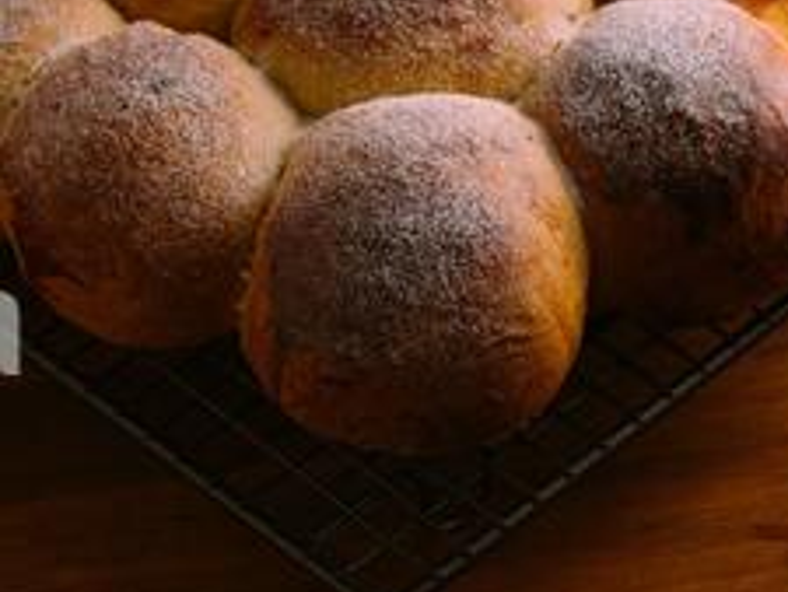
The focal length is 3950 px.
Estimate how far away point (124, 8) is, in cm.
89.8
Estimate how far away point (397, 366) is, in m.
0.810
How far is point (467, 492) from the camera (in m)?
0.840
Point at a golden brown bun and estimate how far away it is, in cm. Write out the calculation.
Position in the image: (418, 278)
Endpoints: (351, 443), (488, 103)
Apparent size = sqrt((488 - 351)^2 + (443 - 103)^2) = 367 px
Physical size ≈ 7.6 cm
Distance = focal length * physical size / apparent size = 3950 * 7.6 / 367 = 81.8 cm
